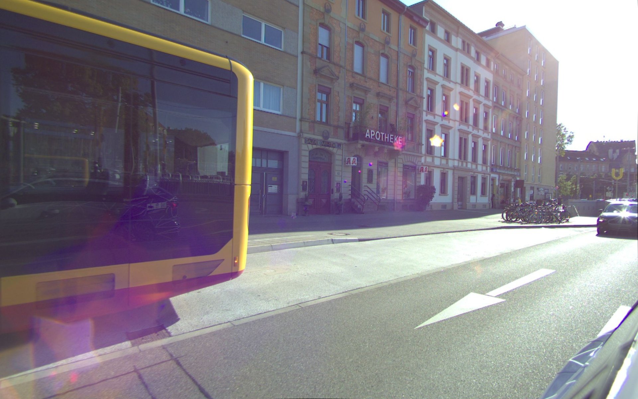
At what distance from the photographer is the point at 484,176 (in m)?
36.4

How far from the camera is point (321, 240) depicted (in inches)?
353

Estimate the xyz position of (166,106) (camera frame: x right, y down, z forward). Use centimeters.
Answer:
(-174, -100, 386)

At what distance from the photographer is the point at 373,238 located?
1024 cm

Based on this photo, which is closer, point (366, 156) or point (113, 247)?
point (113, 247)

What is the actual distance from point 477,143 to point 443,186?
26.6ft

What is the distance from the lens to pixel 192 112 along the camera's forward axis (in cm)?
414

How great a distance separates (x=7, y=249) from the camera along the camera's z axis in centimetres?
295

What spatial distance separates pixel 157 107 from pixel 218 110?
2.37ft

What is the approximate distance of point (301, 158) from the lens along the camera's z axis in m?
19.2

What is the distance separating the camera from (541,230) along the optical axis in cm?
1407

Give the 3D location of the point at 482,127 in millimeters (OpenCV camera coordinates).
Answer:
(17647, -6893, 34771)

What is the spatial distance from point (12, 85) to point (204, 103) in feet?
5.72

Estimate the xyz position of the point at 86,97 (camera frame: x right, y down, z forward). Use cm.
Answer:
(-237, -98, 342)

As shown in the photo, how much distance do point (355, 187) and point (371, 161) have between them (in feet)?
6.96

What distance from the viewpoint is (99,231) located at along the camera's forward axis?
3.39 meters

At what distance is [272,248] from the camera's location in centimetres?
796

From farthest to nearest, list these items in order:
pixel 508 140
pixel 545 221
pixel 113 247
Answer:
pixel 508 140, pixel 545 221, pixel 113 247

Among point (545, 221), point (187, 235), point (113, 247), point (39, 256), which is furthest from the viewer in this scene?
point (545, 221)

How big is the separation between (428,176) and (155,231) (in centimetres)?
2757

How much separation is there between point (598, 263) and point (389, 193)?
56.9 feet

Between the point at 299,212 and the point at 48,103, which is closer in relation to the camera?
the point at 48,103
